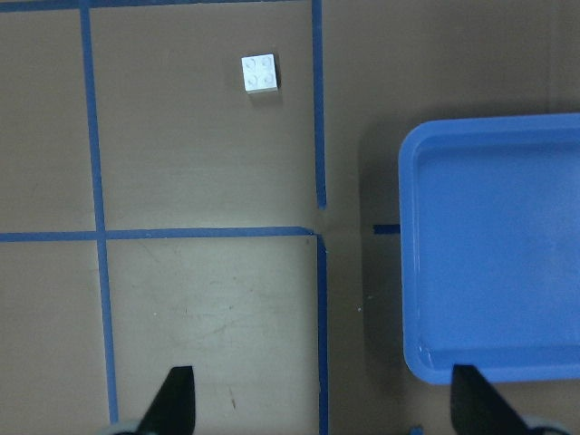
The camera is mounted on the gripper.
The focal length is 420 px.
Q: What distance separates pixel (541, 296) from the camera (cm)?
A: Roughly 45.6 cm from the viewpoint.
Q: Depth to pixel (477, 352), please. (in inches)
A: I'd estimate 18.1 in.
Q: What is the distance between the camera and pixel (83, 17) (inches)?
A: That's 17.3 in.
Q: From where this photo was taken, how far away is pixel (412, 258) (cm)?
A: 42.5 cm.
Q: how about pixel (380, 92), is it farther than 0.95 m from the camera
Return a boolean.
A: False
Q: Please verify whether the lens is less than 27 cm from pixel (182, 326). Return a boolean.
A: False
